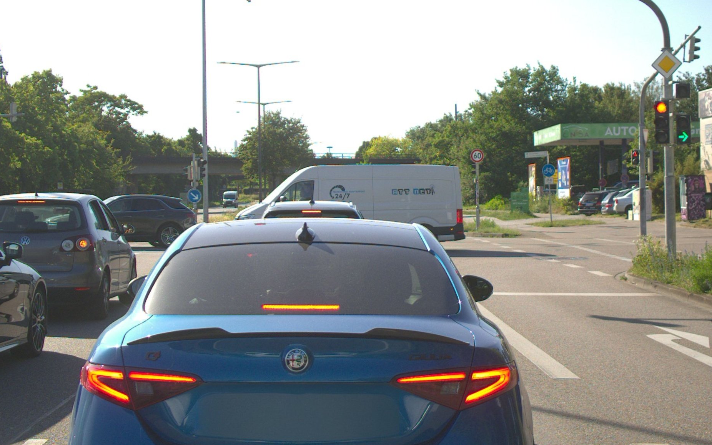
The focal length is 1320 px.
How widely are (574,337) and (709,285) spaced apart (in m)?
5.62

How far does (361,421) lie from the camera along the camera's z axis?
459cm

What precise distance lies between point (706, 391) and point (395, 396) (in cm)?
669

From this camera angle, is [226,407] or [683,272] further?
[683,272]

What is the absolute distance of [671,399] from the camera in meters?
10.3

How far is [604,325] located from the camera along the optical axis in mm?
16307

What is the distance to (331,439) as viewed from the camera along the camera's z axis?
461cm

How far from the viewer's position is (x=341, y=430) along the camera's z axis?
4597 millimetres

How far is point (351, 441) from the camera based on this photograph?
4.61 m

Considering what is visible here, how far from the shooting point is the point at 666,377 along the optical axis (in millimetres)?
11529

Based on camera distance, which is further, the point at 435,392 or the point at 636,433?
the point at 636,433

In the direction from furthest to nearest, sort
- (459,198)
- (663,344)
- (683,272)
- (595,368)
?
1. (459,198)
2. (683,272)
3. (663,344)
4. (595,368)

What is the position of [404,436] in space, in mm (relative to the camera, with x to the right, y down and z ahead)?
(168, 744, 4605)

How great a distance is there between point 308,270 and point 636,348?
31.1 ft

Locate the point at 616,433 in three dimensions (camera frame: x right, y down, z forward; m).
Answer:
(1.72, 1.38, 8.69)

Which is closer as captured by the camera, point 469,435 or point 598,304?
point 469,435

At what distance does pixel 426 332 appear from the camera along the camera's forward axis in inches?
191

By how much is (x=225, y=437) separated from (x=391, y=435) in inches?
23.6

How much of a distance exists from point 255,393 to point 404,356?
22.2 inches

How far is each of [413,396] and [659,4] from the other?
21.3 metres

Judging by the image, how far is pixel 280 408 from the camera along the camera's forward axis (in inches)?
178

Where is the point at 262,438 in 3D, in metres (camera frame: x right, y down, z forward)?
(-0.33, 0.76, 4.65)

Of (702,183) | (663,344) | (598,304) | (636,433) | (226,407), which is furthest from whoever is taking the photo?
(702,183)
